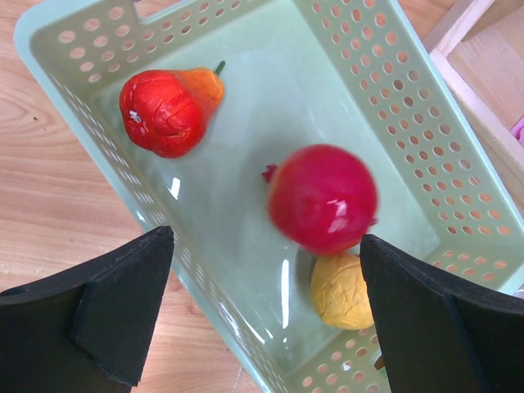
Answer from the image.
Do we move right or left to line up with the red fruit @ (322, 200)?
It's right for the red fruit @ (322, 200).
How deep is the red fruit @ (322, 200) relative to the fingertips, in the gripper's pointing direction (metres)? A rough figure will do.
0.04 m in the pointing direction.
